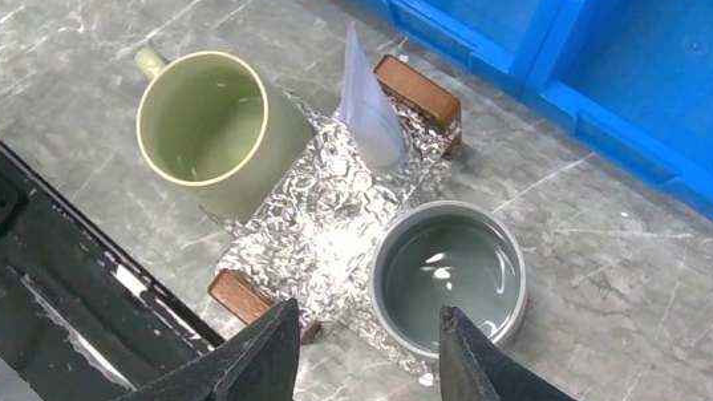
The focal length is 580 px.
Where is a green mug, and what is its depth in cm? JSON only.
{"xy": [222, 128], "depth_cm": 44.8}
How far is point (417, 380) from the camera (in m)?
0.408
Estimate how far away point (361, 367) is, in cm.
41.6
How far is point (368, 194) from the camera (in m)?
0.365
